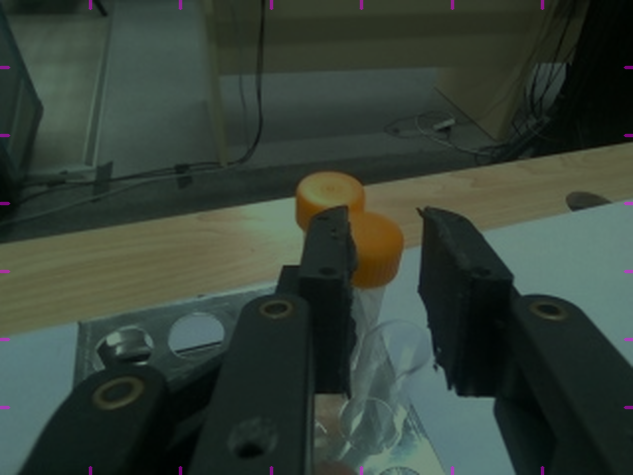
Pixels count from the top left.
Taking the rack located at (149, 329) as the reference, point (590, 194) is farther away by 23.7 cm.
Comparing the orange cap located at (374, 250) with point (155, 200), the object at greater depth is point (155, 200).
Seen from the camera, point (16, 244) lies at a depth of 31.2 cm.
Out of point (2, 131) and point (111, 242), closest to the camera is point (111, 242).
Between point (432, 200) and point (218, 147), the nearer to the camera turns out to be point (432, 200).
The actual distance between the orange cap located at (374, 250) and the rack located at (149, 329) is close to 9.6 cm.
